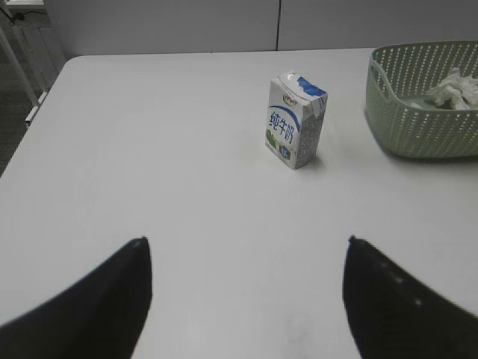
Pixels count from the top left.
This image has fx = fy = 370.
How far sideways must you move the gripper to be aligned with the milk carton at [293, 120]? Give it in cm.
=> 6.0 right
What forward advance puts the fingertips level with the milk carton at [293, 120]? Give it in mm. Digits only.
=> 336
